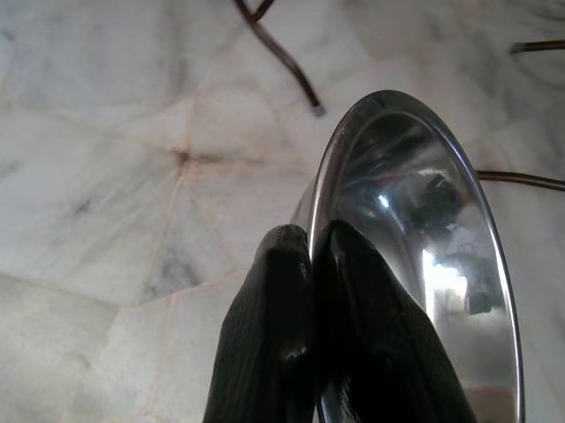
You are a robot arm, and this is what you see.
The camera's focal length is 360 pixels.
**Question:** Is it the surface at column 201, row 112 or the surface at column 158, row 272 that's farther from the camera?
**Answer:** the surface at column 201, row 112

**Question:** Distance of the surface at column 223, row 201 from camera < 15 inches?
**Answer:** no

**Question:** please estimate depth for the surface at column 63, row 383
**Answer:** around 23.9 inches

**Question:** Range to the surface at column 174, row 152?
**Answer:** around 29.7 inches

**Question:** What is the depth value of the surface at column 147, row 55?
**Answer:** around 32.4 inches

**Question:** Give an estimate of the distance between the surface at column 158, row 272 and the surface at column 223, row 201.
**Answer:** around 7.3 inches

